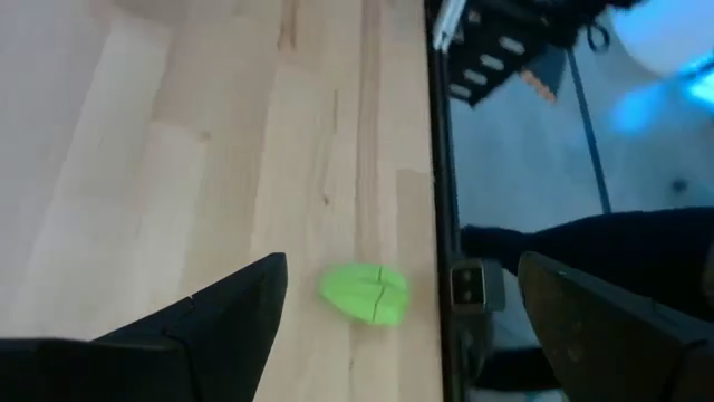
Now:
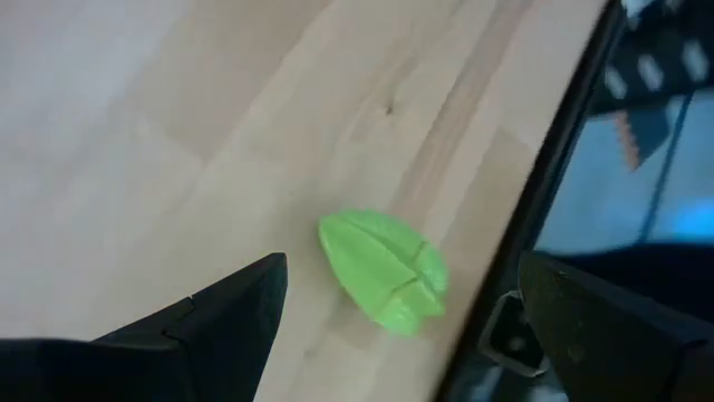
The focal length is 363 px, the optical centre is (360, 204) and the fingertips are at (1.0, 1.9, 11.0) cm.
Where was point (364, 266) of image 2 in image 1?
[353, 298]
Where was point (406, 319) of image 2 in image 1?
[393, 314]
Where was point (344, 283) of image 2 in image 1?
[350, 312]
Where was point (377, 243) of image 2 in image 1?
[357, 282]
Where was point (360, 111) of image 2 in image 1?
[310, 212]
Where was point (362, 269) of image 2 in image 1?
[353, 300]
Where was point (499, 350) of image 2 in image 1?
[460, 302]
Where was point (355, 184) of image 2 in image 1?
[328, 255]
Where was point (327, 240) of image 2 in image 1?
[326, 293]
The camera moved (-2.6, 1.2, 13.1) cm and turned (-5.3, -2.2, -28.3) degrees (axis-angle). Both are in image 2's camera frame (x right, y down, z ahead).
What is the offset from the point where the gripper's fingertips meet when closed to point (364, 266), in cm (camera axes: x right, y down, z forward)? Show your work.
In image 1: (353, 298)
Lens distortion: small
With the camera's turn undone = (353, 298) rotated by (5.3, 2.2, 28.3) degrees = (332, 253)
Disparity in x = 332 - 364 = -32 px
Pixels from centre = 332 - 360 = -28 px
Depth = (focal length * move right - pixels from centre * move ahead) / disparity = (363 * (-2.6) - (-28) * 13.1) / (-32) = (-943.8 - (-366.8)) / (-32) = -577 / (-32) = 18.0 cm
Right of the camera = (x - centre x) * depth / focal length = (364 - 360) * 18.0 / 363 = 0.2 cm
Down from the camera = (y - centre y) * depth / focal length = (266 - 204) * 18.0 / 363 = 3.1 cm
Offset = (right, down, depth) - fingertips = (0.2, 3.1, 18.0) - (1.0, 1.9, 11.0) = (-0.8, 1.2, 7.0) cm
Between the fingers? no
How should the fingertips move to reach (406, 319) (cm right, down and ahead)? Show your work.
In image 1: (393, 314)
Lens distortion: small
With the camera's turn undone = (393, 314) rotated by (5.3, 2.2, 28.3) degrees = (359, 285)
Disparity in x = 359 - 406 = -47 px
Pixels from centre = 359 - 360 = -1 px
Depth = (focal length * move right - pixels from centre * move ahead) / disparity = (363 * (-2.6) - (-1) * 13.1) / (-47) = (-943.8 - (-13.1)) / (-47) = -930.7 / (-47) = 19.8 cm
Right of the camera = (x - centre x) * depth / focal length = (406 - 360) * 19.8 / 363 = 2.5 cm
Down from the camera = (y - centre y) * depth / focal length = (319 - 204) * 19.8 / 363 = 6.3 cm
Offset = (right, down, depth) - fingertips = (2.5, 6.3, 19.8) - (1.0, 1.9, 11.0) = (1.5, 4.4, 8.8) cm
Between the fingers? no
